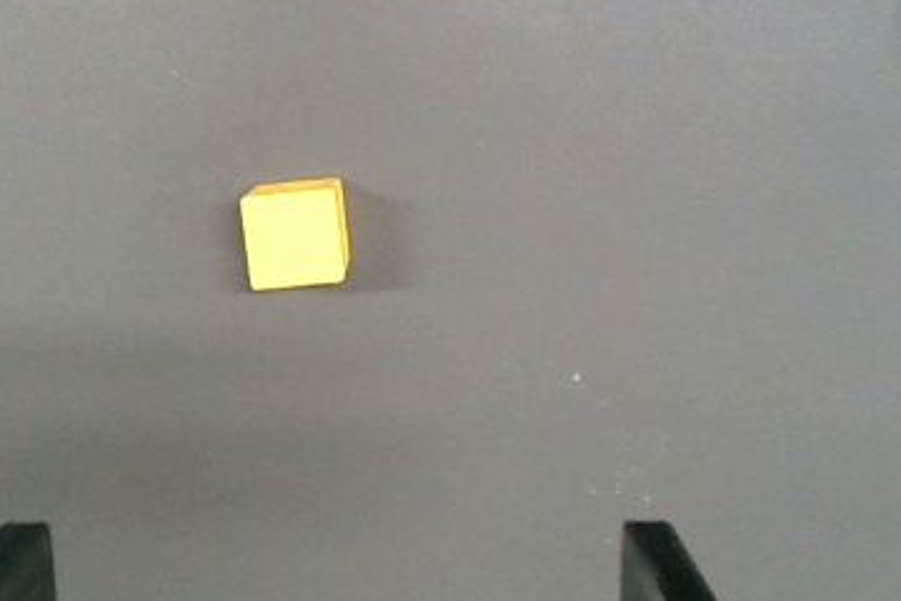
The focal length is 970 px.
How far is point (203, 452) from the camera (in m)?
0.581
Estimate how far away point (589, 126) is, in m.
0.547
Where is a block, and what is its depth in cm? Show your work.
Pixel: (294, 221)
Endpoints: (290, 184), (301, 286)
Span in the image = sqrt((301 - 290)^2 + (286 - 184)^2) = 103 px
Real span ≈ 5.4 cm
Distance from the camera = focal length * real span / span in the image = 970 * 5.4 / 103 = 50.9 cm
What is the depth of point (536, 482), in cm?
57.9
